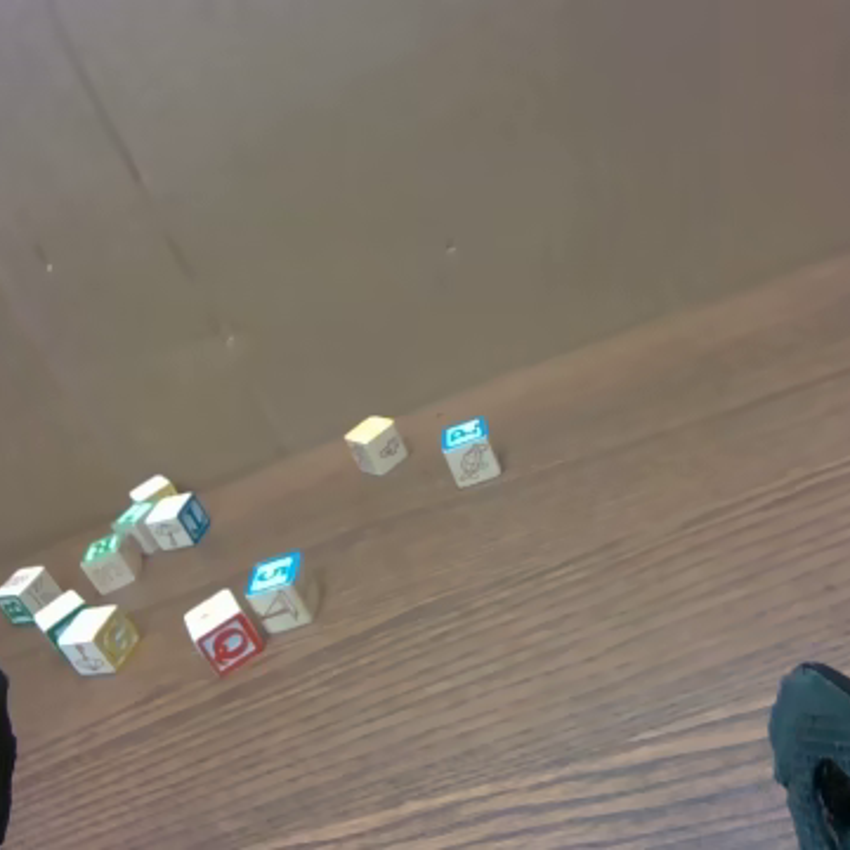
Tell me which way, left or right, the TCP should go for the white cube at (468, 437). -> Right.
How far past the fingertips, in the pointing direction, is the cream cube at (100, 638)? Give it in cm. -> About 29.2 centimeters.
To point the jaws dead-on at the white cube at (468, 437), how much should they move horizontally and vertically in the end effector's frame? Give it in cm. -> Right 3.4 centimeters; down 13.9 centimeters.
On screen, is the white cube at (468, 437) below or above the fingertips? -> Above.
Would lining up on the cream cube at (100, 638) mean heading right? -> No.
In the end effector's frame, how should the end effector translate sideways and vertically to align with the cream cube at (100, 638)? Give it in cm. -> Left 19.0 centimeters; down 24.0 centimeters.
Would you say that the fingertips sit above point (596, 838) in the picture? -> Yes.
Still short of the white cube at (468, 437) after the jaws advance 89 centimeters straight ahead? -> No.
